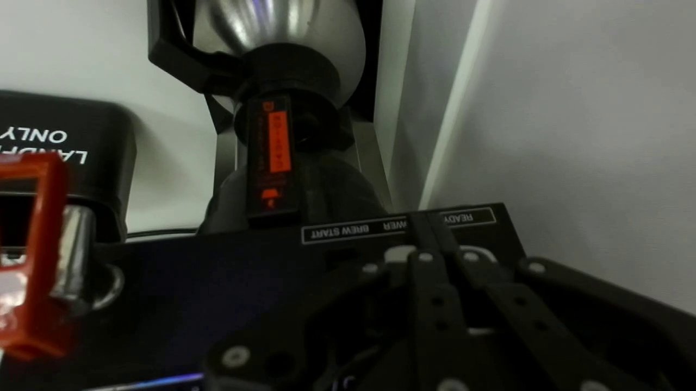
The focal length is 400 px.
Prompt: Which has more distance from the camera: the red tap handle or the black-and-orange tag?
Response: the black-and-orange tag

Prompt: Can you estimate how wide the black-and-orange tag actually is? Use centimetres.
Response: 2.2 cm

